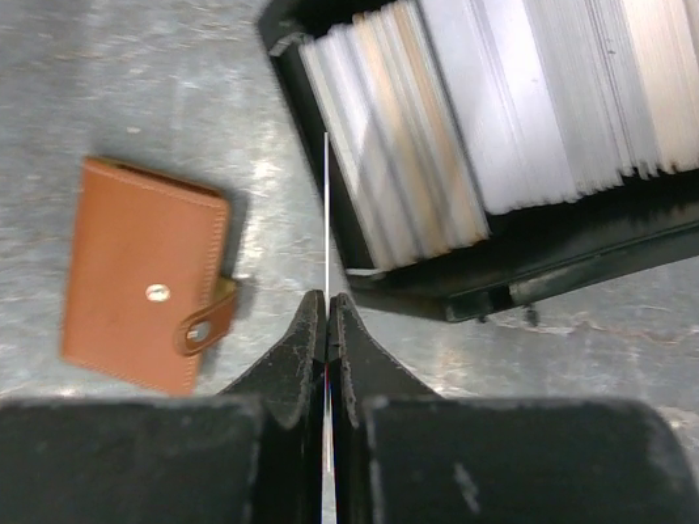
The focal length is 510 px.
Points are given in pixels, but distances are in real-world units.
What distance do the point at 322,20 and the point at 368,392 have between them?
0.142m

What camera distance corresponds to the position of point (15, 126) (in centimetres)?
25.4

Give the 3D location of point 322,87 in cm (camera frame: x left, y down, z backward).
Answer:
(0.9, -6.1, -17.6)

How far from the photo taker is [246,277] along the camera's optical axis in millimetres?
251

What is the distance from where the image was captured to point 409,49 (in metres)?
0.170

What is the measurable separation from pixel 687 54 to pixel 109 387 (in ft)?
0.994

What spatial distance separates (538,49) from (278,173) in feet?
0.395

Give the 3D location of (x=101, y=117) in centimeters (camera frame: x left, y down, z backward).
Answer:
(12.2, -7.1, -24.5)

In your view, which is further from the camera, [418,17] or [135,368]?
[135,368]

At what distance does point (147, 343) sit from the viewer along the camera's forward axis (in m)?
0.250

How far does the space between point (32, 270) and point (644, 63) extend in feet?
0.981

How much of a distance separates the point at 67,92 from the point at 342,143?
15.8 centimetres

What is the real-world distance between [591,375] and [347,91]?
6.52 inches

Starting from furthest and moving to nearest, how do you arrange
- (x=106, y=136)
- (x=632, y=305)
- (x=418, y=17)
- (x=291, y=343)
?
(x=106, y=136)
(x=632, y=305)
(x=418, y=17)
(x=291, y=343)

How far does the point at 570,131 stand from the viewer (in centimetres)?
18.0

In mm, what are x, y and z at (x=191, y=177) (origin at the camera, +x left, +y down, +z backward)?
(76, -41, -244)

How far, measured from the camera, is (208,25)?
226mm

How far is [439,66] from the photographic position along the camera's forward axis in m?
0.175

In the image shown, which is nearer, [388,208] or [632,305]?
[388,208]

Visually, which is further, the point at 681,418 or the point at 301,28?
the point at 681,418

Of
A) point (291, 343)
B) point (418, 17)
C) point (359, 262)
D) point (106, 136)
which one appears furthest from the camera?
point (106, 136)

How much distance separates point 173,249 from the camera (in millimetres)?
236

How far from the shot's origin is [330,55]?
6.81 inches
